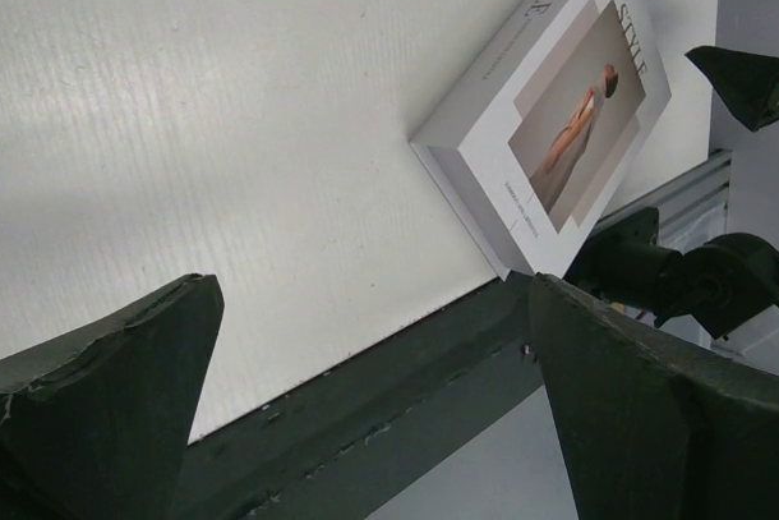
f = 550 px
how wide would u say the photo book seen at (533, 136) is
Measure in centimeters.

22.3 cm.

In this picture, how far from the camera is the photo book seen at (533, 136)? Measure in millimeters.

370 mm.

